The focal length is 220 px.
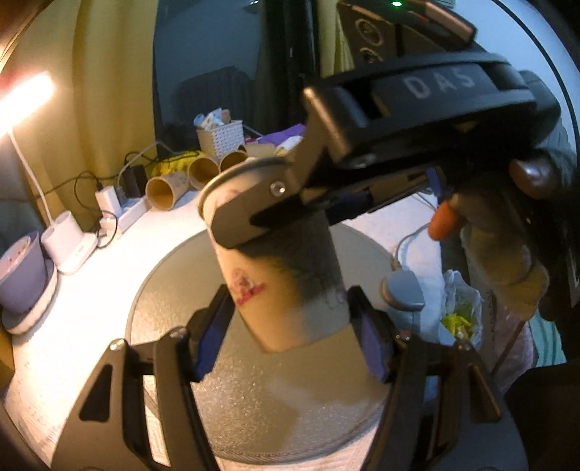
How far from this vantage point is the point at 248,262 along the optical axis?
90 mm

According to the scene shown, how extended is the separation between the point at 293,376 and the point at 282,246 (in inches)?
4.69

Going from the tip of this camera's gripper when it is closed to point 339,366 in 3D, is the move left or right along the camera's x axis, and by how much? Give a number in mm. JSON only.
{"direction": "right", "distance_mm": 40}

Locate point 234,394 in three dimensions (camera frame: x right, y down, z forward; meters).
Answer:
(-0.041, 0.121, 0.133)

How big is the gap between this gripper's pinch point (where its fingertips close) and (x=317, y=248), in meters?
0.05

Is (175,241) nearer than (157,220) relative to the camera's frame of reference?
Yes

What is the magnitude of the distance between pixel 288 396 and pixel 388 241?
0.739ft

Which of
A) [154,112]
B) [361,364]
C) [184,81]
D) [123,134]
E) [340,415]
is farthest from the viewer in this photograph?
[184,81]

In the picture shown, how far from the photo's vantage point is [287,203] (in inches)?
2.65

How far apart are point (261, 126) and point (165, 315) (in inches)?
46.69

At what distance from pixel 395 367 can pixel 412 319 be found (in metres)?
0.14

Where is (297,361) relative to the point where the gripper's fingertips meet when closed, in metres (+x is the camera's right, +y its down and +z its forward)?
(0.008, 0.066, 0.026)

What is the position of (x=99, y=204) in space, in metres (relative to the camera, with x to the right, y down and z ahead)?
(-0.374, -0.059, 0.318)

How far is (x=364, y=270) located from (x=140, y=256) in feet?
1.01

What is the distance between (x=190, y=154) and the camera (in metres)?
0.48

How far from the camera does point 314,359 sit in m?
0.16

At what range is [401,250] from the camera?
0.852ft

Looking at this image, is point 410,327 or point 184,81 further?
point 184,81

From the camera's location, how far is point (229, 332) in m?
0.18

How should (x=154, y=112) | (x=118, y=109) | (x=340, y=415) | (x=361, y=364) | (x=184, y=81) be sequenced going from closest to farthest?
(x=340, y=415)
(x=361, y=364)
(x=118, y=109)
(x=154, y=112)
(x=184, y=81)

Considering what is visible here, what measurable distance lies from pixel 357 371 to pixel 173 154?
0.59 meters

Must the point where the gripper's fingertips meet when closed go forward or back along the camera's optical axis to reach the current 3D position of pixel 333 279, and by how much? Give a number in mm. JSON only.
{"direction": "back", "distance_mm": 33}

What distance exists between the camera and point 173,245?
29.6cm

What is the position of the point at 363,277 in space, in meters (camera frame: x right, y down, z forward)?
(0.080, 0.046, 0.224)

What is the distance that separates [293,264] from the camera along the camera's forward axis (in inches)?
3.53

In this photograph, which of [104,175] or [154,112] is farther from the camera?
[154,112]

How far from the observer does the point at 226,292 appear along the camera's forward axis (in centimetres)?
10.6
